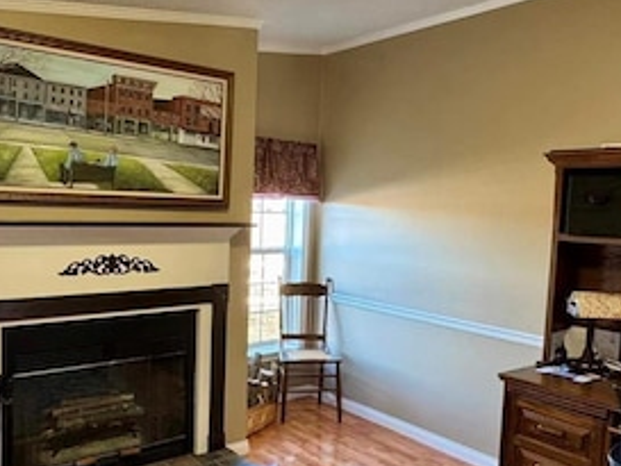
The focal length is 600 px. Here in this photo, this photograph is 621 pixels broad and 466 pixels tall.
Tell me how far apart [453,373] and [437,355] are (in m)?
0.15

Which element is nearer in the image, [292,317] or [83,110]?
[83,110]

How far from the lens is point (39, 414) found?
2900 mm

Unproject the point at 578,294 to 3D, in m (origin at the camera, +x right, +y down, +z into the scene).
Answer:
(1.22, 0.29, 2.81)

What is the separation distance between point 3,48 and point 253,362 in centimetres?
267

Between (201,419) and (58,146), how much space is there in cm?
171

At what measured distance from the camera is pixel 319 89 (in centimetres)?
465

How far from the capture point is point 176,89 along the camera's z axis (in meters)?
3.23

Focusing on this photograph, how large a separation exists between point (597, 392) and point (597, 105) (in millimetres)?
1435

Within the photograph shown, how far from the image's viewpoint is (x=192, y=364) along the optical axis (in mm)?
3409

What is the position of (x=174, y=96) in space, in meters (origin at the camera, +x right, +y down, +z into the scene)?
(-0.75, -0.73, 3.22)

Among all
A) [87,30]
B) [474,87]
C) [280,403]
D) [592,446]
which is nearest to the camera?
[592,446]

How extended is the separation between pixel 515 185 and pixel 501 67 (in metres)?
0.68

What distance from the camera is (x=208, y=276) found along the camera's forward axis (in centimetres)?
339

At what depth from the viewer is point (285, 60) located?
450cm

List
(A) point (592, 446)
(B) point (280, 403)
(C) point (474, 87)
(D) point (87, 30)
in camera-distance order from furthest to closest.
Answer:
(B) point (280, 403) > (C) point (474, 87) > (D) point (87, 30) > (A) point (592, 446)

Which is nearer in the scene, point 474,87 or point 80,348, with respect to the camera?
point 80,348

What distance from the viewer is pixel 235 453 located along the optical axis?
3.46 meters

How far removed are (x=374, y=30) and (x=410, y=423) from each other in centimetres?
266

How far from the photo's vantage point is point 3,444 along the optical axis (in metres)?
2.74

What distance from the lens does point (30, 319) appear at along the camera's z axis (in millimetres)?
2800

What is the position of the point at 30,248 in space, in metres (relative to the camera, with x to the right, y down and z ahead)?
(-1.34, 0.08, 2.78)
